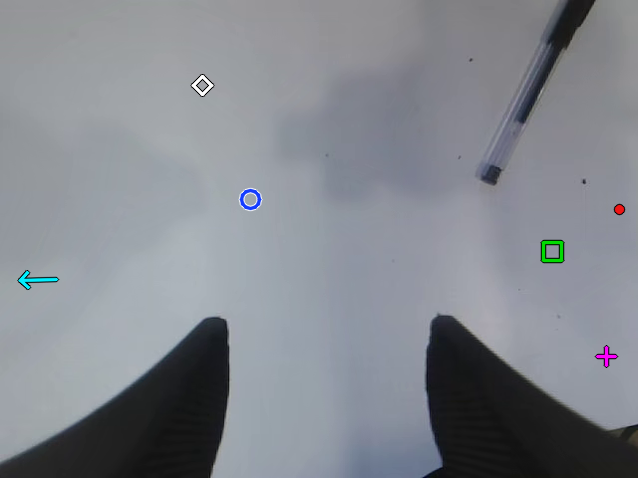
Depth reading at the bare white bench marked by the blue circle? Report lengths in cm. about 25.7 cm
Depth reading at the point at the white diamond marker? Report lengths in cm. about 25.1 cm
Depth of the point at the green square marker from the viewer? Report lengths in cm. about 27.8 cm
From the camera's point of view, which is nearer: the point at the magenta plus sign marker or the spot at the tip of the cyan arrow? the spot at the tip of the cyan arrow
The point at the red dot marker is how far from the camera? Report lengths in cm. about 28.1 cm
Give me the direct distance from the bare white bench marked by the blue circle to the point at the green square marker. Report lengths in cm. about 17.1 cm
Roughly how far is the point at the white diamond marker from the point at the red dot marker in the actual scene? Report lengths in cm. about 24.0 cm
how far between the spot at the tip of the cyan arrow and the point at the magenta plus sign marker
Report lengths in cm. about 31.9 cm
